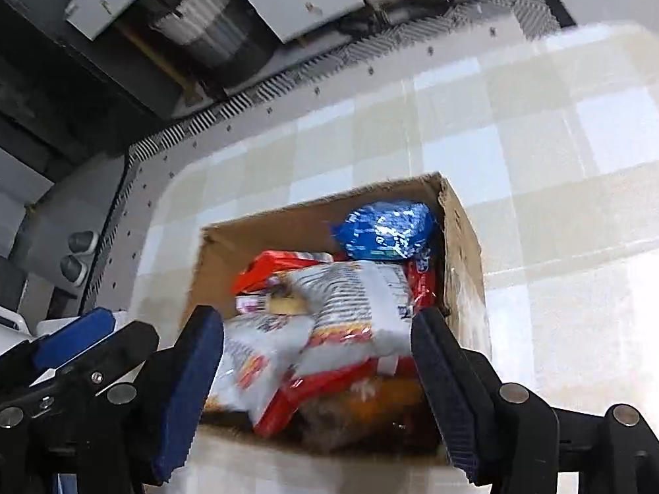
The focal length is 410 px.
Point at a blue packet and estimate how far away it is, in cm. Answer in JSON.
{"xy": [380, 230], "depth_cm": 22.8}
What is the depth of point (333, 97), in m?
1.358
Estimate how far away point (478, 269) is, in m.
0.244
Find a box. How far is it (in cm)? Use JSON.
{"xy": [230, 246], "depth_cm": 33.0}
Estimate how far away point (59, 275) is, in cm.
185.7
